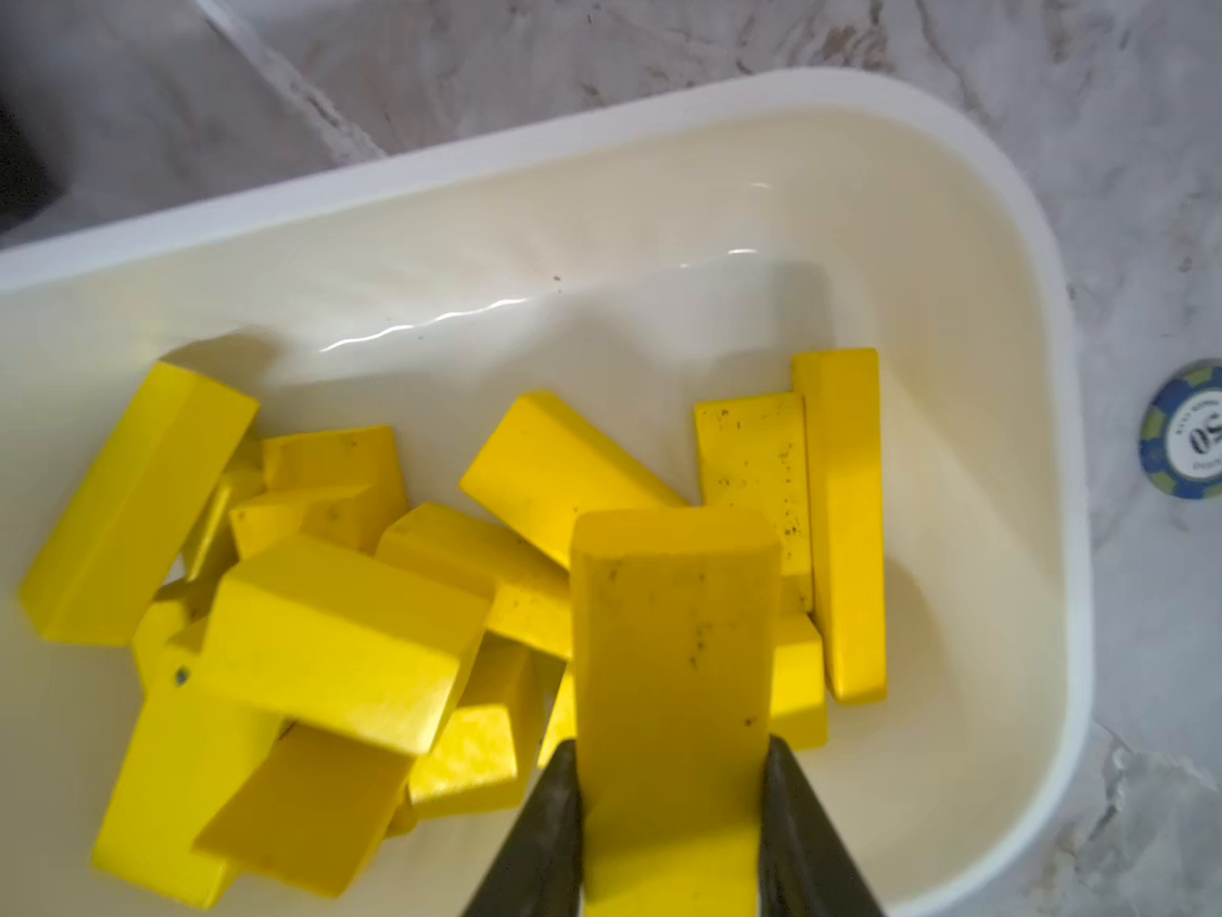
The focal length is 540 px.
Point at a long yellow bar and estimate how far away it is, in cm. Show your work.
Position in the image: (676, 573)
Endpoints: (579, 725), (768, 725)
Size in the image = 768 - 579 = 189 px
Actual size ≈ 2.8 cm
Depth = focal length × actual size / size in the image = 540 × 2.8 / 189 = 8.0 cm
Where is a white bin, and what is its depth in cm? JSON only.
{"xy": [617, 255], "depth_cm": 14.6}
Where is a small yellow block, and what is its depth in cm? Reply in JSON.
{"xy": [548, 471], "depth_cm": 13.2}
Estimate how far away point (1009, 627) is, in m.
0.126
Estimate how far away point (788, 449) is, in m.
0.147
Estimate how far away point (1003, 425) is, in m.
0.114
